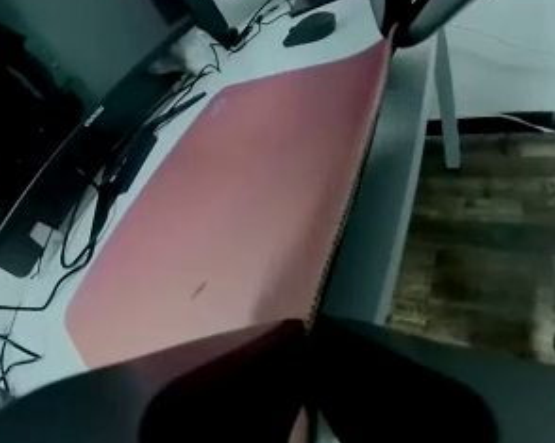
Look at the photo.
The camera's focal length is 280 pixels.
Input: Report the depth value at the point at column 427, row 249. Give it in m. Answer in JSON.
Output: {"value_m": 0.885}
Input: Distance between the point at column 142, row 49 and the point at column 295, row 80 please
Give it in m. Answer in JSON.
Output: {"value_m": 0.329}
Input: The point at column 427, row 249 to the point at column 116, row 114, how far, in m? Answer in JSON.
Output: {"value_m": 0.970}
Input: What depth does the camera see the point at column 295, row 80 at, in m? Answer in JSON.
Output: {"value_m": 0.351}
Input: 1.1 meters: is the point at column 116, row 87 farther than that from the camera? Answer in JSON.
Output: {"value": false}
